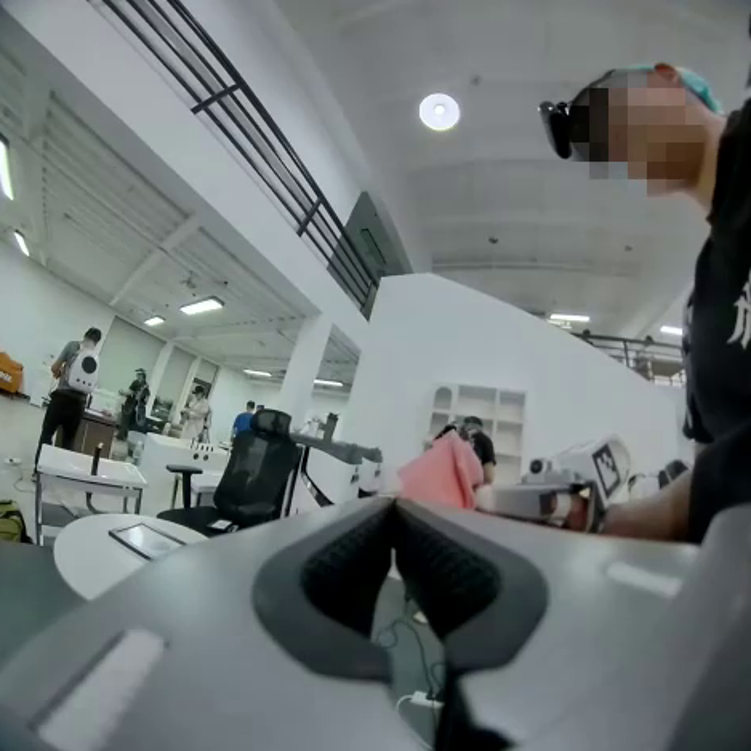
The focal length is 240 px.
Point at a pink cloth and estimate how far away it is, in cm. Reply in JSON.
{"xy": [447, 474], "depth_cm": 19.3}
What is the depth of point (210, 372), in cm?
589.9
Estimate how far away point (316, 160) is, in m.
2.436
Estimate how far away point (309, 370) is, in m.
2.544
